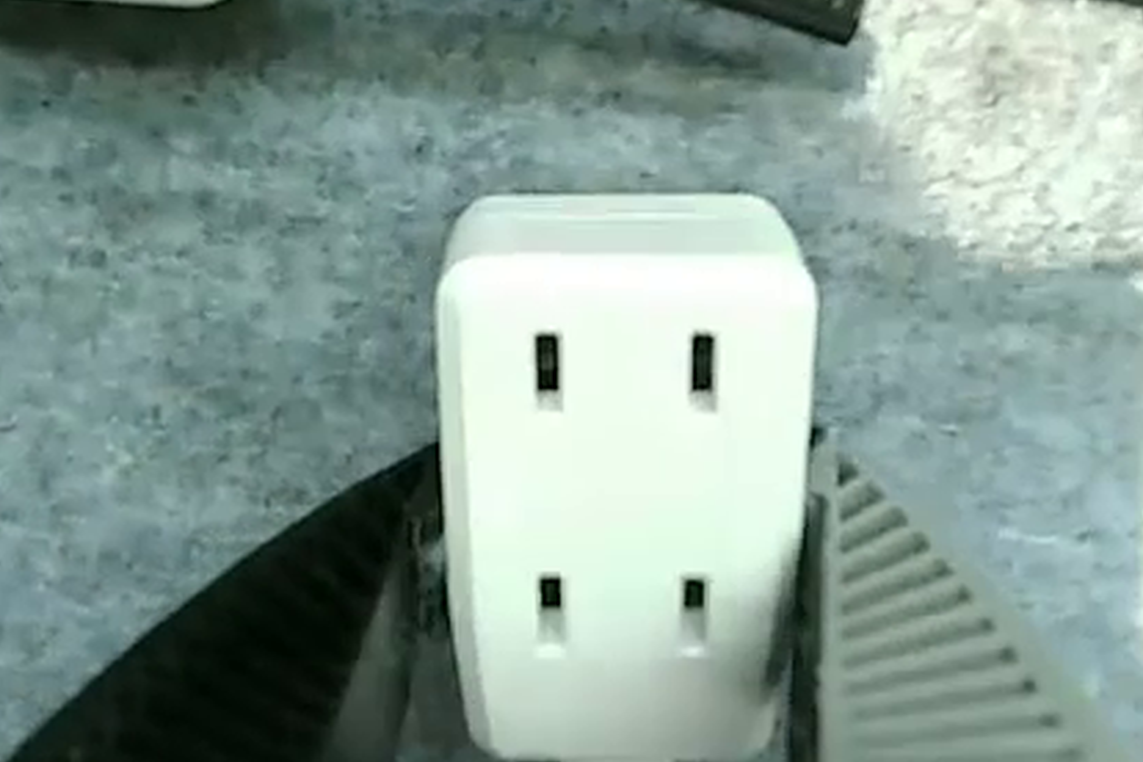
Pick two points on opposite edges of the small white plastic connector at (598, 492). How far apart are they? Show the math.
Physical size: about 3.0 cm
Edge pixels: (443, 492), (804, 492)
Size in the image = 804 - 443 = 361 px
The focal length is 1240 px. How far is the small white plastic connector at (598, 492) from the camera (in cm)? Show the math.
Depth = focal length * physical size / size in the image = 1240 * 3.0 / 361 = 10.3 cm
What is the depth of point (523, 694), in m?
0.111
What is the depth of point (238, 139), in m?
0.109
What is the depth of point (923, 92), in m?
0.104
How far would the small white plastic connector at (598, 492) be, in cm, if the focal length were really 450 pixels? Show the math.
Depth = focal length * physical size / size in the image = 450 * 3.0 / 361 = 3.7 cm
